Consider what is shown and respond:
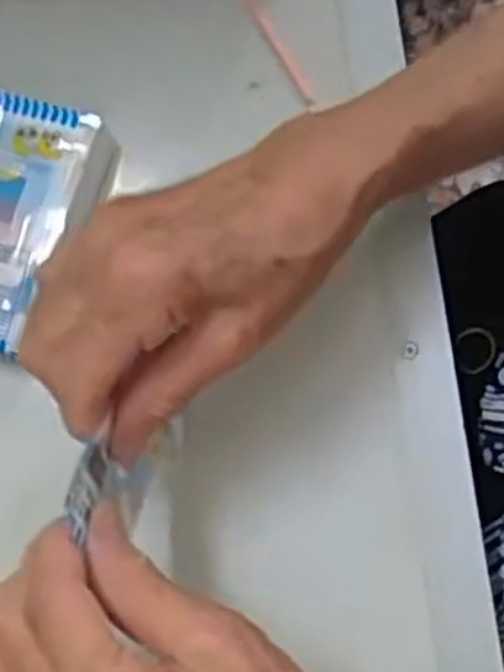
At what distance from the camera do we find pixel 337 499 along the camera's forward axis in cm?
40.2

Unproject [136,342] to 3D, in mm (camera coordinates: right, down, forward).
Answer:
(-35, 2, 291)

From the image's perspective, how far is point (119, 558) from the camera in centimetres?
28.7

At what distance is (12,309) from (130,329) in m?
0.115

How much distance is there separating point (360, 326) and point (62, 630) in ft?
0.643

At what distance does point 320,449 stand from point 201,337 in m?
0.118

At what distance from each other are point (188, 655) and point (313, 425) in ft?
0.501

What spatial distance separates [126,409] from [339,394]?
121 millimetres

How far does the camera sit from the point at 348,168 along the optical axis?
0.311 meters

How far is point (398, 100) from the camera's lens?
336 mm

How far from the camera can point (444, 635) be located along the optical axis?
0.384 metres

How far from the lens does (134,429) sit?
0.320 meters

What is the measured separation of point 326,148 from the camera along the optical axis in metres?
0.319

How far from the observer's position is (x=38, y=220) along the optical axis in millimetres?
394

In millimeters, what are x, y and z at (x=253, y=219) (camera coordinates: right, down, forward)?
(1, -36, 298)

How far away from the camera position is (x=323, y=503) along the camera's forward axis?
40.3cm

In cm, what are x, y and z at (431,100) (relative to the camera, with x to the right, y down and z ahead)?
(6.3, -8.2, 33.2)
